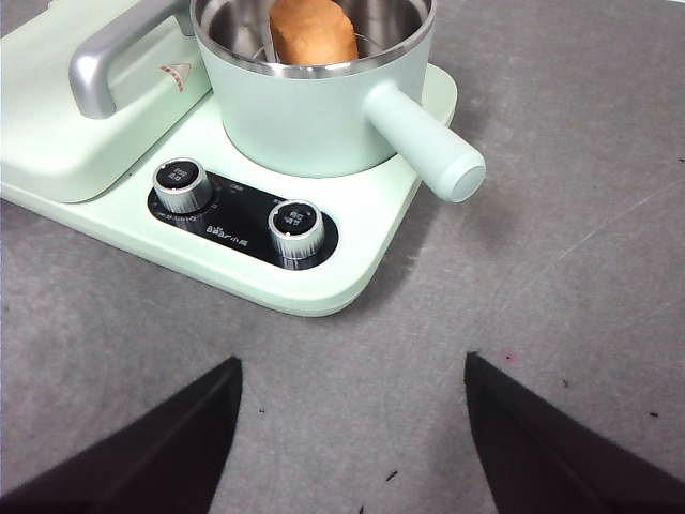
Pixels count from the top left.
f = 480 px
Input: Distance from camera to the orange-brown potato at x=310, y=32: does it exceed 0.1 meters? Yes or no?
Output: yes
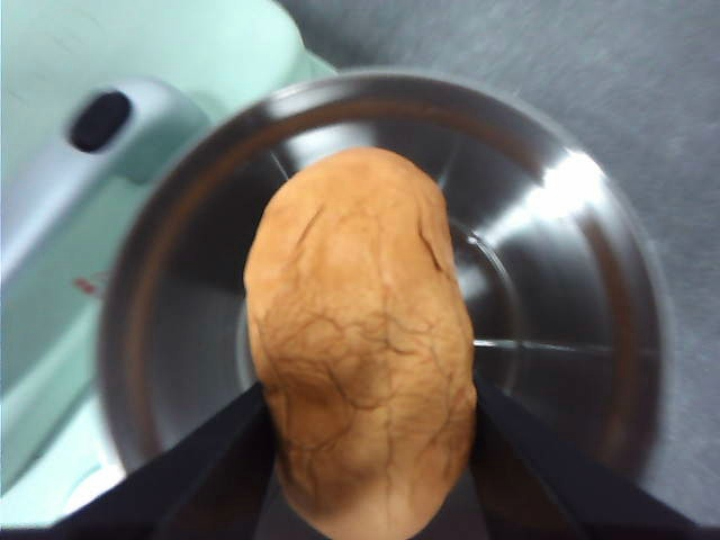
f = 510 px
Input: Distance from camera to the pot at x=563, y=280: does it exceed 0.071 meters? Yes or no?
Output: yes
